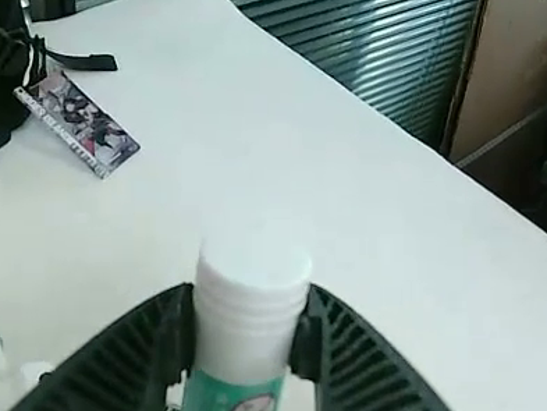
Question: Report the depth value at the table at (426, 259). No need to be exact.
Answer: approximately 477 mm

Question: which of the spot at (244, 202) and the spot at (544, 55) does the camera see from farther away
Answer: the spot at (544, 55)

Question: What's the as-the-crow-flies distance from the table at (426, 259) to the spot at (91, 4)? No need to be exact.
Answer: approximately 477 mm

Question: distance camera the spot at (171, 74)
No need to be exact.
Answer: approximately 615 mm

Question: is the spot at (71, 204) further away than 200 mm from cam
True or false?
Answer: true

